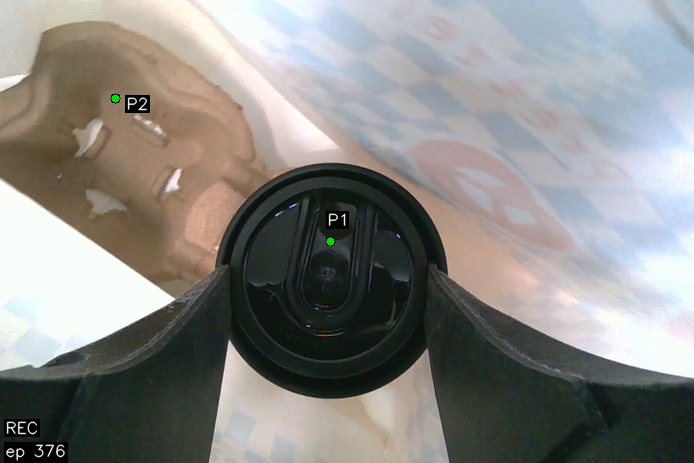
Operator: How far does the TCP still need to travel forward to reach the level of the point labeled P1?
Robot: 0.013 m
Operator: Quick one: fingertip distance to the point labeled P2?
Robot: 0.160 m
